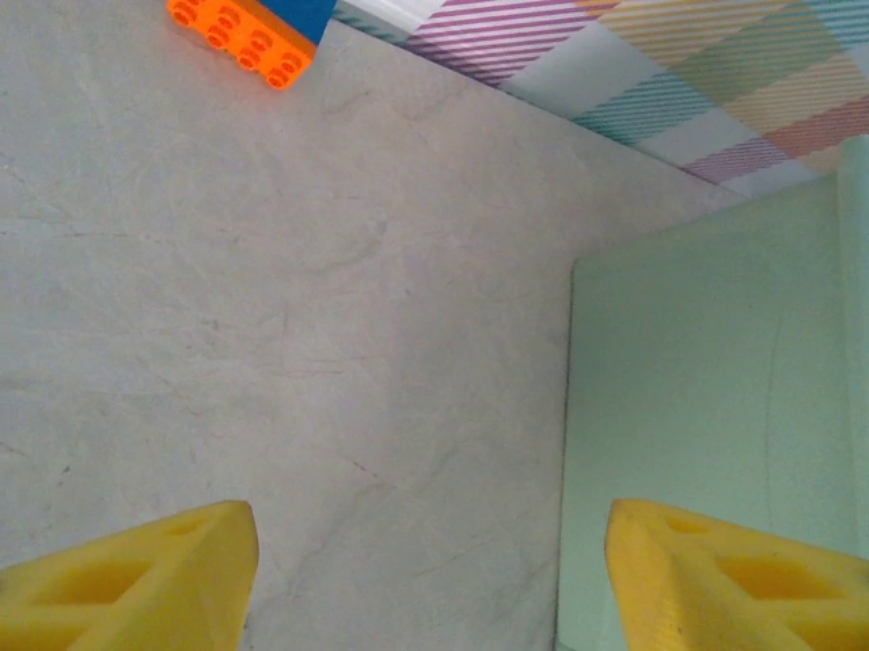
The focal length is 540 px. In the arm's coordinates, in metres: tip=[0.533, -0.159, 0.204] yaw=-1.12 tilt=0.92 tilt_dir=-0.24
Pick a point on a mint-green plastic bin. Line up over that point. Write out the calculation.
Mint-green plastic bin: pixel (720, 393)
Where the gripper would land: (165, 476)
Error right in the image ≈ 0.256 m
Error up in the image ≈ 0.038 m
Image right, in the arm's axes = (cos(yaw), sin(yaw)) = (cos(-1.12), sin(-1.12)) = (0.436, -0.900)
Image up, in the arm's axes = (-sin(yaw), cos(yaw)) = (0.900, 0.436)
Move = error right * image right + error up * image up = 0.256 * (0.436, -0.900) + 0.038 * (0.900, 0.436) = (0.146, -0.214) m
Target = tip + move = (0.533, -0.159) + (0.146, -0.214) = (0.679, -0.373) m
Distance to move = sqrt(0.146^2 + (-0.214)^2) = 0.259 m
Lined up before moving (within 0.02 m)? 0.259 >= 0.02, so no
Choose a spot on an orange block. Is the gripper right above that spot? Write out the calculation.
Orange block: pixel (242, 27)
Where the gripper would land: (165, 476)
Error right in the image ≈ 0.007 m
Error up in the image ≈ 0.203 m
Image right, in the arm's axes = (cos(yaw), sin(yaw)) = (cos(-1.12), sin(-1.12)) = (0.436, -0.900)
Image up, in the arm's axes = (-sin(yaw), cos(yaw)) = (0.900, 0.436)
Move = error right * image right + error up * image up = 0.007 * (0.436, -0.900) + 0.203 * (0.900, 0.436) = (0.186, 0.082) m
Target = tip + move = (0.533, -0.159) + (0.186, 0.082) = (0.719, -0.077) m
Distance to move = sqrt(0.186^2 + 0.082^2) = 0.203 m
Lined up (within 0.02 m)? 0.203 >= 0.02, so no
